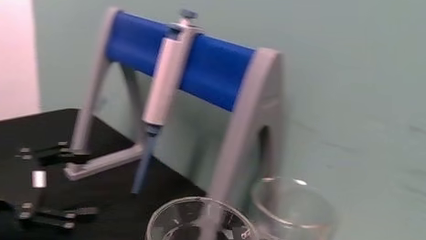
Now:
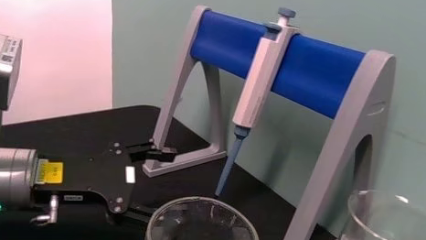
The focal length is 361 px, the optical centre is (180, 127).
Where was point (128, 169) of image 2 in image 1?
[36, 173]
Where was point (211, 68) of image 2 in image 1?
[128, 68]
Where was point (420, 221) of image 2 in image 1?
[315, 201]
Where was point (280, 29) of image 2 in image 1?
[181, 30]
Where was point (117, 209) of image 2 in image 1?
[24, 215]
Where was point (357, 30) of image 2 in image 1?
[256, 29]
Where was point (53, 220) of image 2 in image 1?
out of view
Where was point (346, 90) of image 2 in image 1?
[242, 85]
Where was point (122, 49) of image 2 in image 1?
[45, 52]
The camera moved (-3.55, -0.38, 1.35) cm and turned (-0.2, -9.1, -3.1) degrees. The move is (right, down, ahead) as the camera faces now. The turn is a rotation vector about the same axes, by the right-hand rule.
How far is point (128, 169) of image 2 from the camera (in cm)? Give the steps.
In image 1: (36, 173)
Lens distortion: small
Without the rotation = (36, 173) rotated by (0.2, 9.1, 3.1) degrees = (97, 164)
Parallax in x = 97 - 128 = -31 px
Pixels from centre = 97 - 180 = -83 px
Depth = (focal length * move right - pixels from centre * move ahead) / parallax = (361 * (-3.55) - (-83) * 1.35) / (-31) = (-1281.55 - (-112.05)) / (-31) = -1169.5 / (-31) = 37.7 cm
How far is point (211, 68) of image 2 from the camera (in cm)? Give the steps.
In image 1: (128, 68)
Lens distortion: small
Without the rotation = (128, 68) rotated by (0.2, 9.1, 3.1) degrees = (189, 66)
Parallax in x = 189 - 211 = -22 px
Pixels from centre = 189 - 180 = 9 px
Depth = (focal length * move right - pixels from centre * move ahead) / parallax = (361 * (-3.55) - 9 * 1.35) / (-22) = (-1281.55 - 12.15) / (-22) = -1293.7 / (-22) = 58.8 cm
